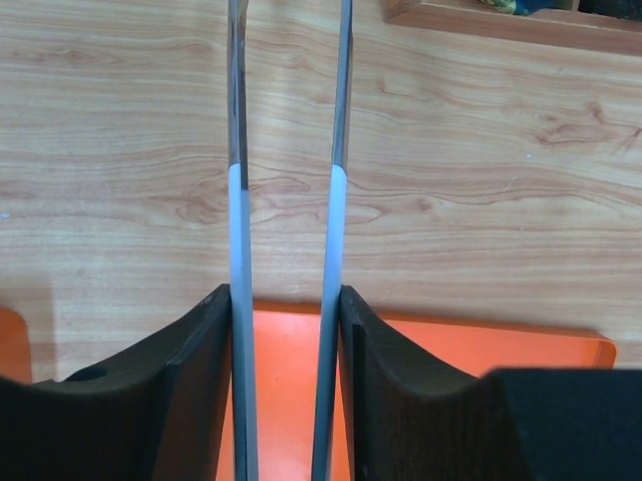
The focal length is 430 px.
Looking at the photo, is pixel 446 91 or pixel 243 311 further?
pixel 446 91

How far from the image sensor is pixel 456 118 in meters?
0.285

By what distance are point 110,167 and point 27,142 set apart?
45 millimetres

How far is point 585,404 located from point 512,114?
0.979 ft

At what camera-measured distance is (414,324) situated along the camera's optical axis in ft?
1.028

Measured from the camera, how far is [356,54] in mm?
260

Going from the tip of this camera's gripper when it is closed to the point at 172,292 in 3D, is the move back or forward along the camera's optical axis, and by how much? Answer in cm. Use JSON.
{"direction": "forward", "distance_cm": 12.1}

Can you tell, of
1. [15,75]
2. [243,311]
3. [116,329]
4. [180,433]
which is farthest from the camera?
[116,329]

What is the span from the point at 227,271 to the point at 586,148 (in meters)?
0.267

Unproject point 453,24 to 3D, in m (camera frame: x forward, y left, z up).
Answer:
(0.251, -0.077, 0.125)

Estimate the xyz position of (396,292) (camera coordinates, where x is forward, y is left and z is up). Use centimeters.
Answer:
(30.7, -5.3, -3.6)

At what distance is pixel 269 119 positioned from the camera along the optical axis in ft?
0.845

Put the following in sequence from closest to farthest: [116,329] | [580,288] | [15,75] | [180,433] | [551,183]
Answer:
[180,433] → [15,75] → [116,329] → [551,183] → [580,288]

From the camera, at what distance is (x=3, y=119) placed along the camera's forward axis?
0.225 meters

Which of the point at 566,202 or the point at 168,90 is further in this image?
the point at 566,202

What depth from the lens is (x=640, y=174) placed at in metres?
0.330

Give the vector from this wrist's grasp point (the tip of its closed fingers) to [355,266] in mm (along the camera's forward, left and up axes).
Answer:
(146, -35, 1)

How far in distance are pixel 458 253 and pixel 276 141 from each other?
0.151 m

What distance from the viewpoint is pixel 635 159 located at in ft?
1.066

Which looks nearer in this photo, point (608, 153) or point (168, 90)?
point (168, 90)

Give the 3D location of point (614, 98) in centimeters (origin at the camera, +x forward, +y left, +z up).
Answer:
(30.8, -20.6, 10.0)

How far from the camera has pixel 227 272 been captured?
27.9 centimetres

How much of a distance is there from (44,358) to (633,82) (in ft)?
1.431

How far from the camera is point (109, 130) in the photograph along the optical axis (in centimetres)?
23.9

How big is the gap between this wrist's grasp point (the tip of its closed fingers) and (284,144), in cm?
13.9

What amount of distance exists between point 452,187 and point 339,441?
205 millimetres

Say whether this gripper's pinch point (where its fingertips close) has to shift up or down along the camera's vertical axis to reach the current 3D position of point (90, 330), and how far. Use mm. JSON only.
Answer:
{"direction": "down", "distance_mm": 38}
